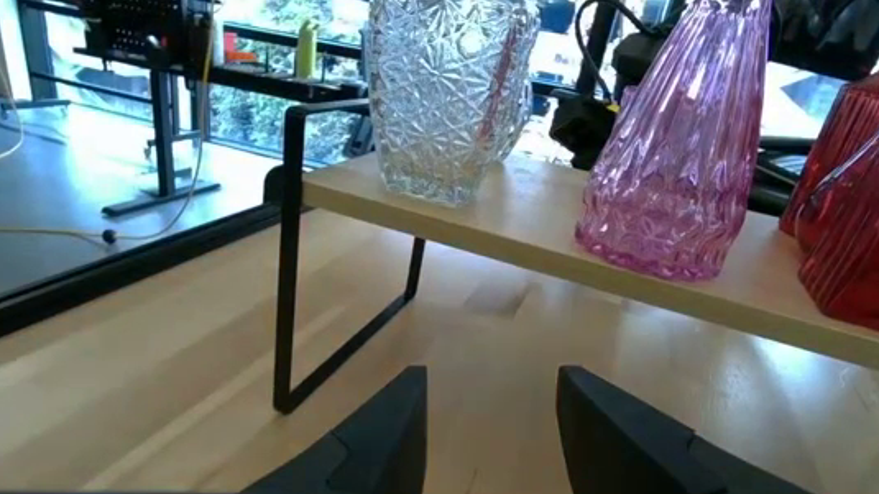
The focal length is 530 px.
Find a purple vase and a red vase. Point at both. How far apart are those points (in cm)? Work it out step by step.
Purple vase: at (664, 196), depth ≈ 21.1 cm
Red vase: at (873, 99), depth ≈ 25.9 cm
Gap across the image ≈ 13.6 cm
Depth gap = 25.9 − 21.1 = 4.8 cm
Distance = √(gap across the image² + depth gap²) = √(13.6² + 4.8²) = 14.4 cm
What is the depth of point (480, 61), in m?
0.220
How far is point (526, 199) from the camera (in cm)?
28.7
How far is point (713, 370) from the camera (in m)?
0.435
